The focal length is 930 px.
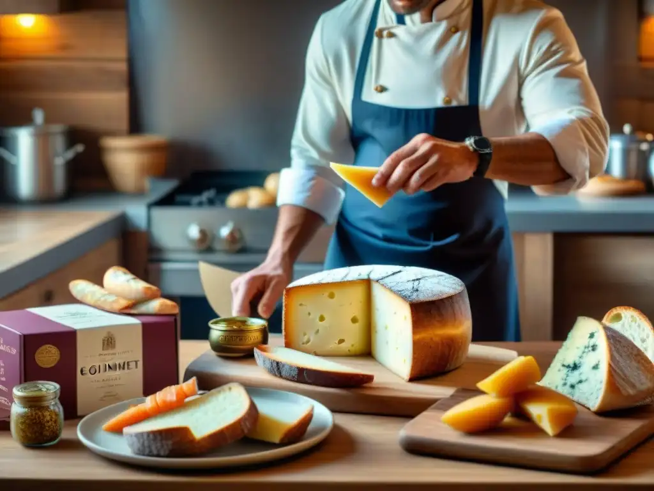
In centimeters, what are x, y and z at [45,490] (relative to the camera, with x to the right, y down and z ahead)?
(-31, 27, 103)

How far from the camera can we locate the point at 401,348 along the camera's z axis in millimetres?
1429

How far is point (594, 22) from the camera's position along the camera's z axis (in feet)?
10.6

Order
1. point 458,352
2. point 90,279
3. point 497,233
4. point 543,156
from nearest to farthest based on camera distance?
point 458,352 < point 543,156 < point 497,233 < point 90,279

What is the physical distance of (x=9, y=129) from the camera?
3004mm

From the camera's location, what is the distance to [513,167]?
5.53 feet

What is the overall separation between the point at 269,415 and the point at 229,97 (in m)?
2.39

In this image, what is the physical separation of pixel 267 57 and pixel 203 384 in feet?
6.98

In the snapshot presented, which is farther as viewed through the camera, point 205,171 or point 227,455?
point 205,171

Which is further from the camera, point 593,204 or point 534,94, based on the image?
point 593,204

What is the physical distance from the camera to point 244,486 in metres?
1.03

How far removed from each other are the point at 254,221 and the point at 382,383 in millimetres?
1501

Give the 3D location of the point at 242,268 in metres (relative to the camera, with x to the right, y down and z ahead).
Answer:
(-0.26, 0.07, 2.81)

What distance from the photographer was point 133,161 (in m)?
3.19

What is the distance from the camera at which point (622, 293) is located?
277 centimetres

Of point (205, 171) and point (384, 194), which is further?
point (205, 171)

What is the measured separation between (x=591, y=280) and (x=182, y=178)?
1489mm

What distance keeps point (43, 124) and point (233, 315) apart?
1.64m

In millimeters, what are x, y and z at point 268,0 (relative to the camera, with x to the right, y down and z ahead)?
(-207, -869, 3303)

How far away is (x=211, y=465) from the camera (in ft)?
3.43

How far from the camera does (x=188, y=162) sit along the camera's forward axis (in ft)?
11.1

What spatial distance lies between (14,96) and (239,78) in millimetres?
804

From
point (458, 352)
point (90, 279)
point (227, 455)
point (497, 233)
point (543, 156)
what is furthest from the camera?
point (90, 279)
